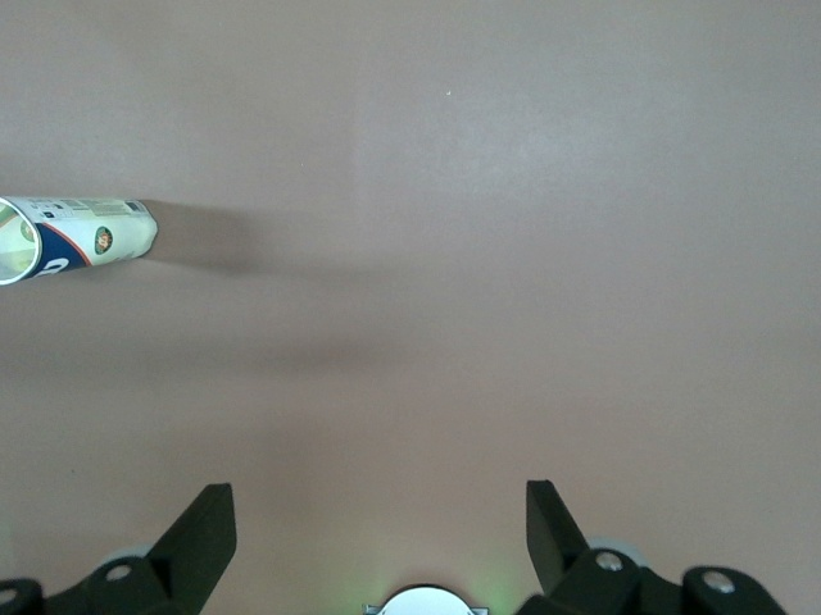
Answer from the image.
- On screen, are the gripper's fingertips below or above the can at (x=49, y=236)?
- below
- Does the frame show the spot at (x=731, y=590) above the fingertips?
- no
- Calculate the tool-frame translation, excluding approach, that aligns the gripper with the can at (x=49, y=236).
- 30.8 cm left, 9.2 cm up
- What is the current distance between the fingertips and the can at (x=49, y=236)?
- ~43.0 cm
